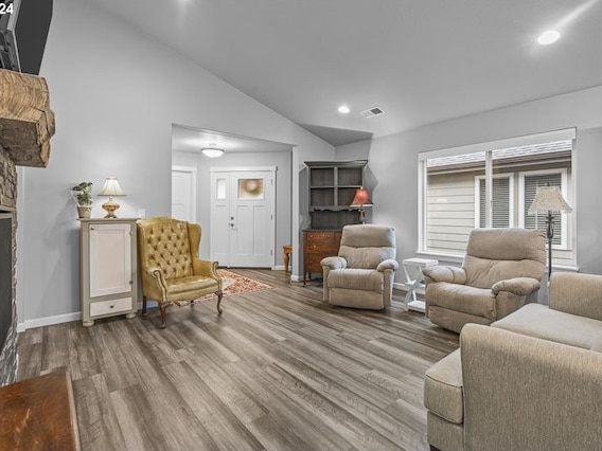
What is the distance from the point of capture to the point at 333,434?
162 centimetres

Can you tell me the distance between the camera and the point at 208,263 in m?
3.76

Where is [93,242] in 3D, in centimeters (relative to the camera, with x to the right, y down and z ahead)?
(-215, 18, 327)

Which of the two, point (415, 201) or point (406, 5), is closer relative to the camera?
point (406, 5)

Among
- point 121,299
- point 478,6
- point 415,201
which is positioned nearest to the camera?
point 478,6

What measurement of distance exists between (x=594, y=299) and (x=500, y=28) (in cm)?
220

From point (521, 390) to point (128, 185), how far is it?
13.2 feet

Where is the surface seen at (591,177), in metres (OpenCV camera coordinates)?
(2.88, -0.48, 3.09)

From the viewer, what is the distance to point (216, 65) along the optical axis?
417cm

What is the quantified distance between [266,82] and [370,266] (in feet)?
9.33

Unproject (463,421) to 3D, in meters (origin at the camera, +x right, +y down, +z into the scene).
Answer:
(0.69, 0.83, 1.32)

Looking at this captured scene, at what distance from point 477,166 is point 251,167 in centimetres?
421

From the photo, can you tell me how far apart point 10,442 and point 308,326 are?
8.96 ft

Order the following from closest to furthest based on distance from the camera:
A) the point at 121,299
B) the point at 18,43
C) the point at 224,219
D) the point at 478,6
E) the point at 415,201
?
the point at 18,43 < the point at 478,6 < the point at 121,299 < the point at 415,201 < the point at 224,219

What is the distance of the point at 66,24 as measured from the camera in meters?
3.32

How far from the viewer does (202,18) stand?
3401 millimetres

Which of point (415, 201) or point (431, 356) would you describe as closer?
point (431, 356)

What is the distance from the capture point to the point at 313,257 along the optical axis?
503 centimetres

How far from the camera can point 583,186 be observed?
10.3ft

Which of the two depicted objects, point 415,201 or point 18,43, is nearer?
point 18,43

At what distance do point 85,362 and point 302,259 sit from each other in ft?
11.2

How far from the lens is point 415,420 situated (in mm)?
1725

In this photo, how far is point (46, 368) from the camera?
236 centimetres
